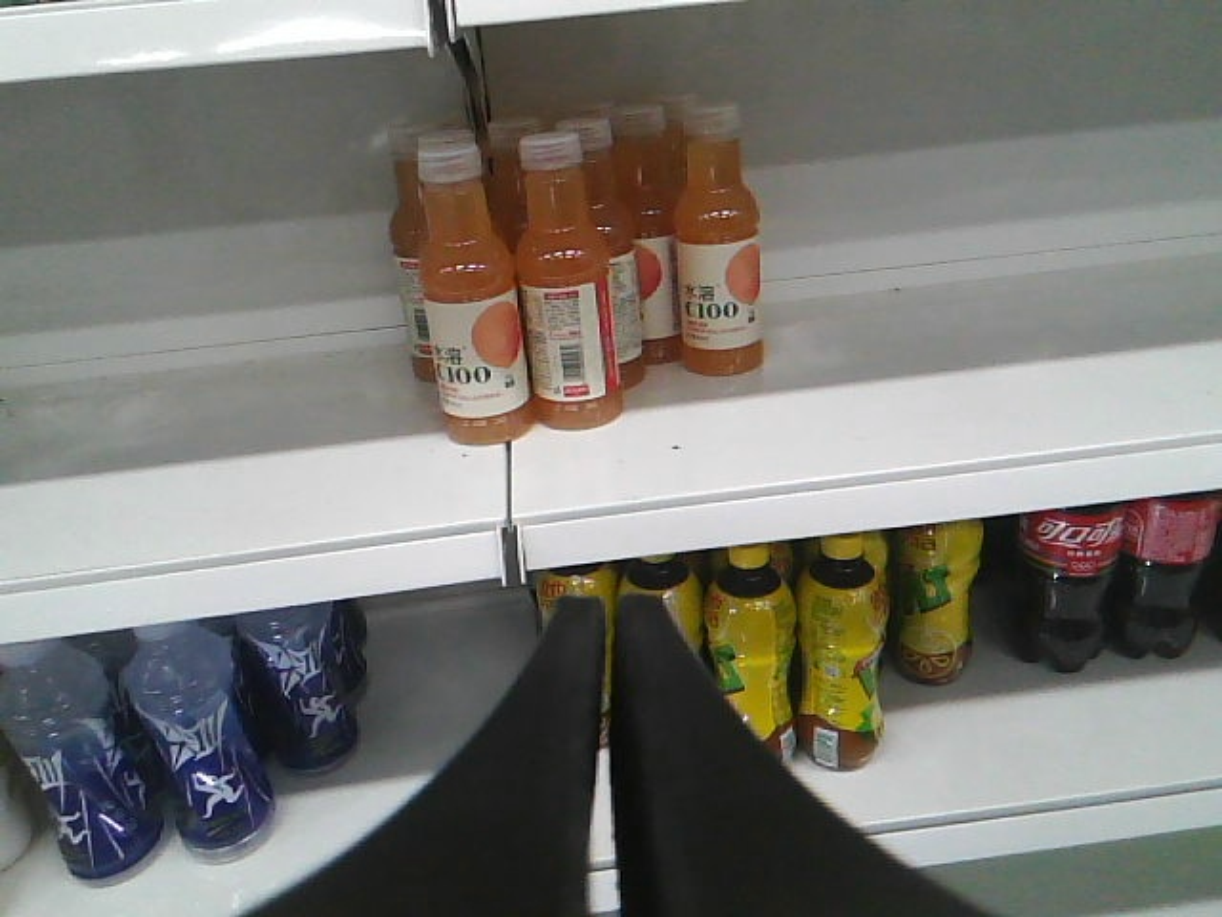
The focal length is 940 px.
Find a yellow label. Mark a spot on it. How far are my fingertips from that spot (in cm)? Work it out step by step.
Where the fingertips would meet: at (607, 666), depth ~ 12.0 cm
Yellow label: at (749, 629), depth ~ 68.8 cm
Ahead = object depth - fingertip depth = 68.8 - 12.0 = 56.8 cm
Right of the fingertips ~ 10.4 cm
Down from the fingertips ~ 11.5 cm
Total distance = sqrt(ahead**2 + right**2 + down**2) = sqrt(56.8**2 + 10.4**2 + 11.5**2) = 58.9 cm
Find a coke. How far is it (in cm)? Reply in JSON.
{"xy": [1072, 545], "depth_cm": 76.5}
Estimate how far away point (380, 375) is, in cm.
79.1
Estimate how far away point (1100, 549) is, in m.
0.764
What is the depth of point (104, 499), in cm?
63.0
